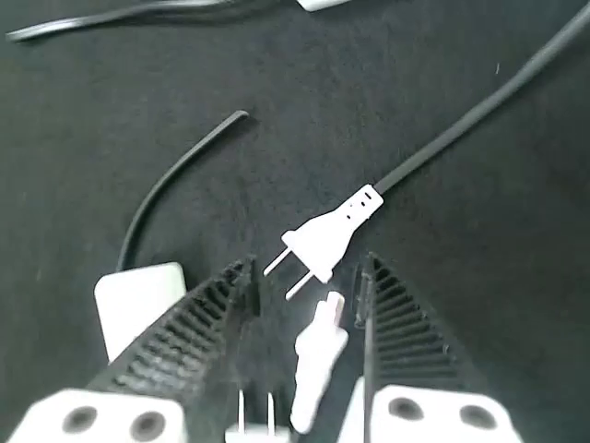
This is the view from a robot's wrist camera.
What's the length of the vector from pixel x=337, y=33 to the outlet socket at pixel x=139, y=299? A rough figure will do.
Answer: 13 centimetres
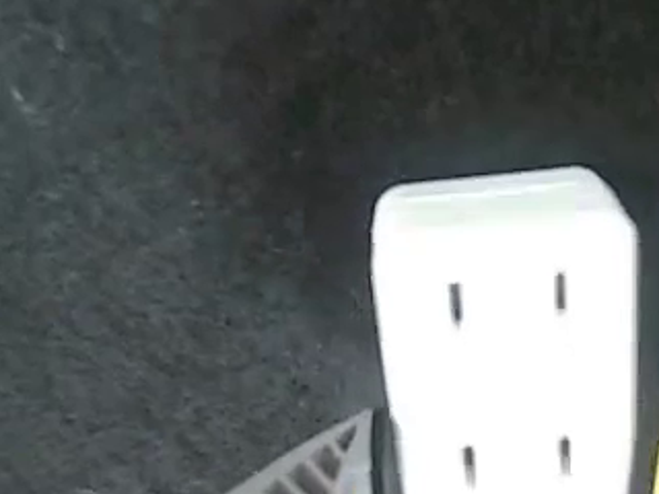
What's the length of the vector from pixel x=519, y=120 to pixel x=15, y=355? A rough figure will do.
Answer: 8 centimetres
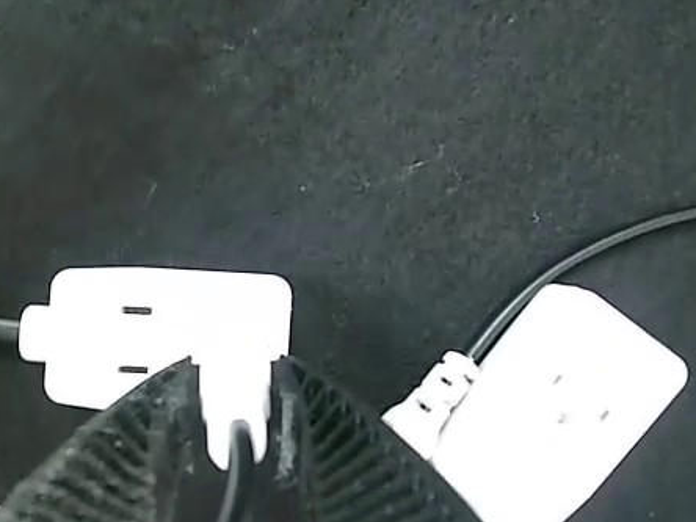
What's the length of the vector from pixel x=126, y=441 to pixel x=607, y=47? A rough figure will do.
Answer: 13 centimetres
